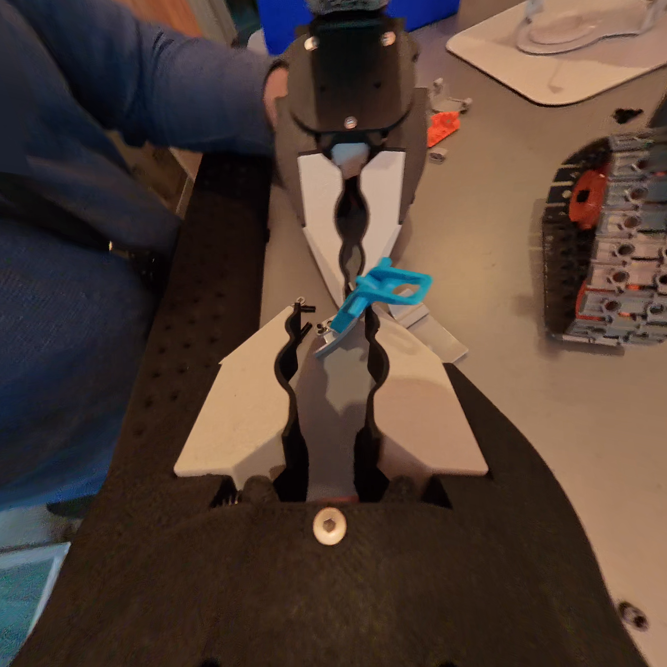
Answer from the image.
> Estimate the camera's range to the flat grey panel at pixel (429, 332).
approximately 193 millimetres
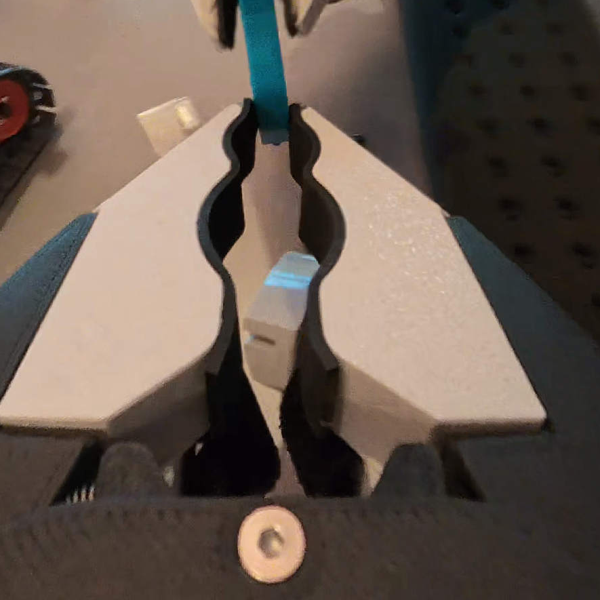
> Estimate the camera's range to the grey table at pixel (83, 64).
approximately 301 millimetres
